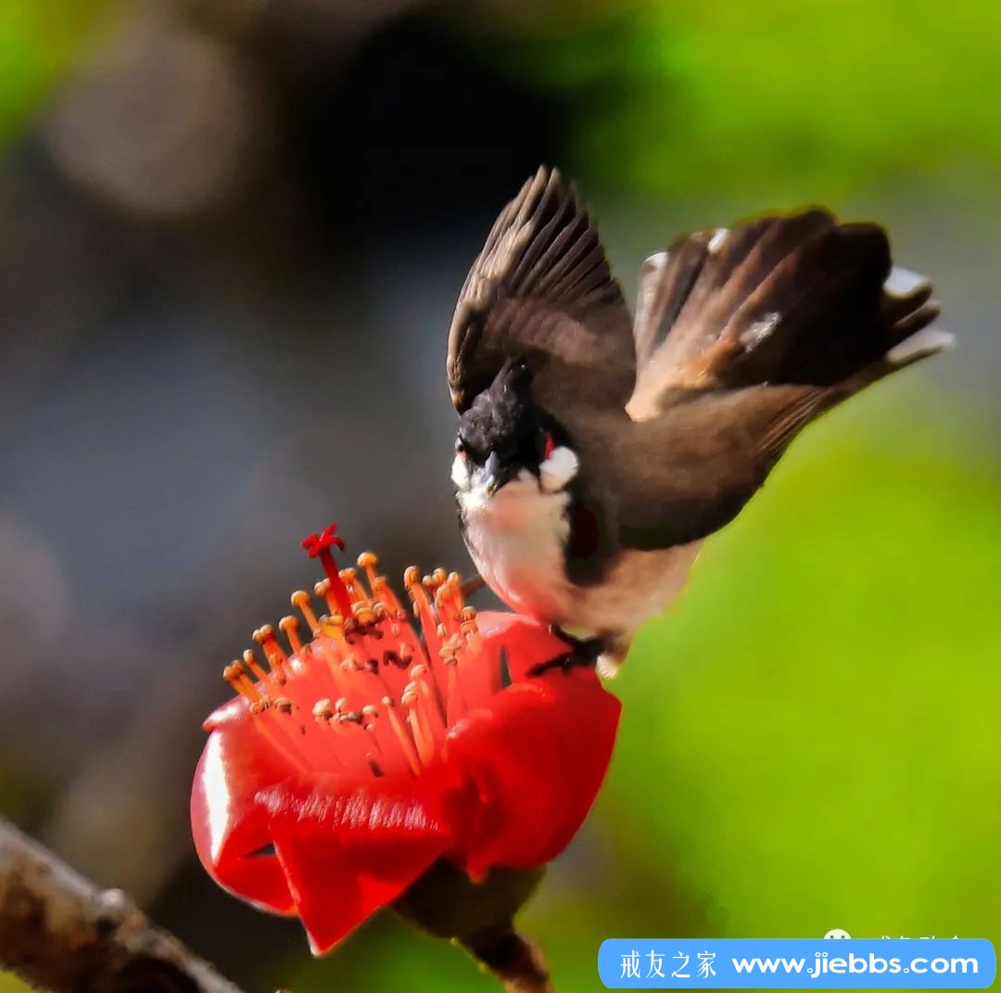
What's the camera depth reading for the bird at (651, 394)? (in mm) Digits only.
=> 428
Tell me: the red flower or the point at (621, 199), which is nearer the camera?
=> red flower
need distance the bird at (651, 394) to the red flower at (392, 749)
(in mm) Digits only.
=> 119
Along the viewing direction, how far away is the point at (145, 118)? (in mm) Digits only.
=> 461
